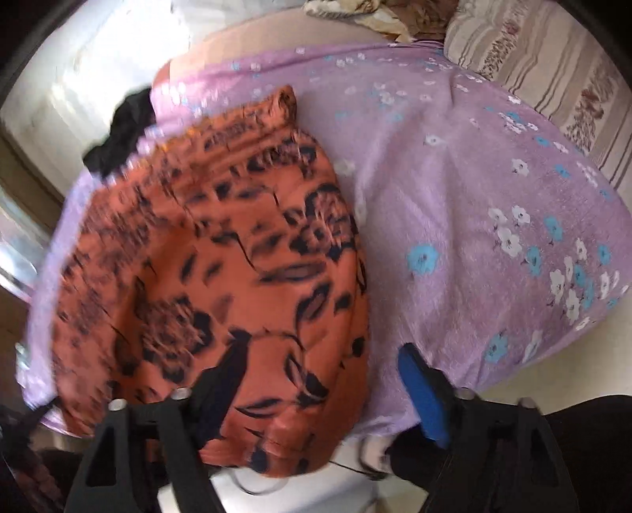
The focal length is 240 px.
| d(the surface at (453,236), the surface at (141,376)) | 25.6 cm |
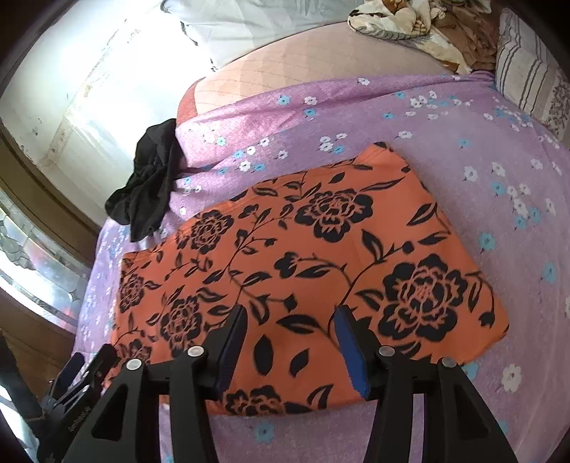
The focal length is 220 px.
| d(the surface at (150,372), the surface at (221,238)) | 21.3 cm |
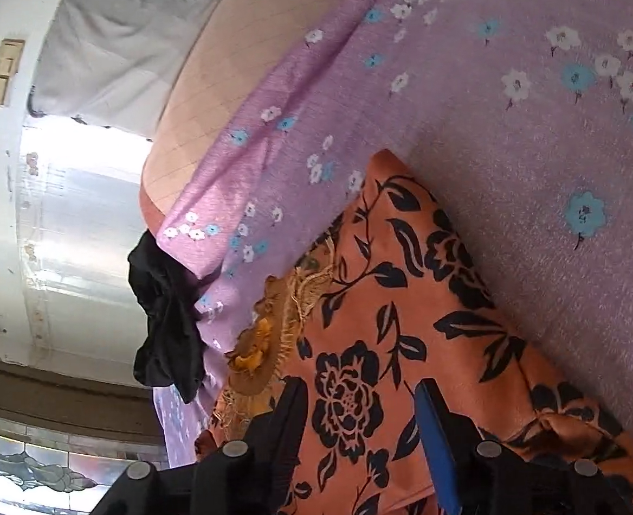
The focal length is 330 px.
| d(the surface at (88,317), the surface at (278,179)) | 97.7 cm |
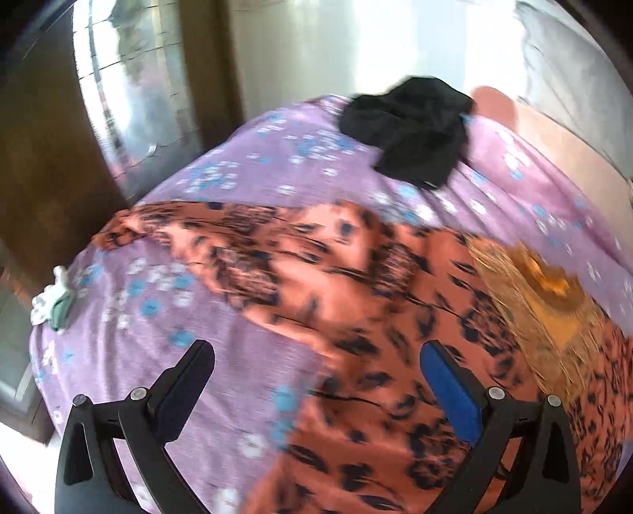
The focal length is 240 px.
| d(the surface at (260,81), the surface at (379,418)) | 112.7 cm |
